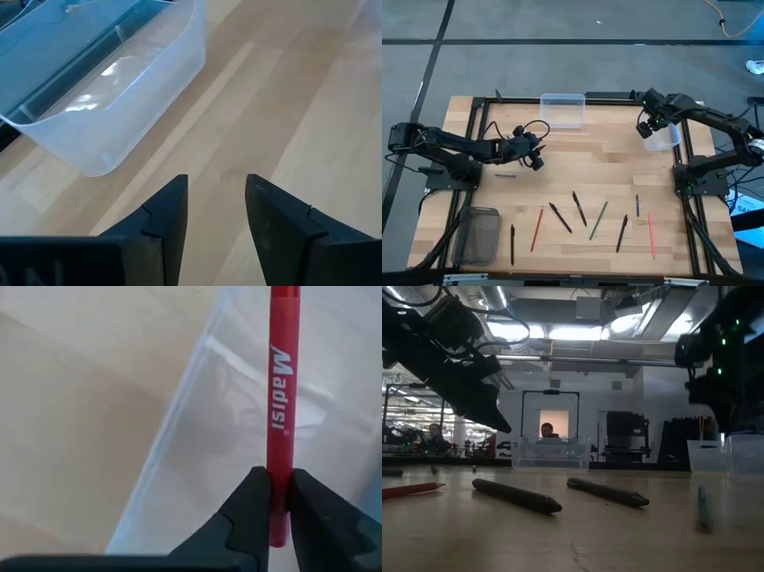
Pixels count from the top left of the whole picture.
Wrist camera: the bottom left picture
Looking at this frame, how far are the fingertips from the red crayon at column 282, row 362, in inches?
1.6 inches
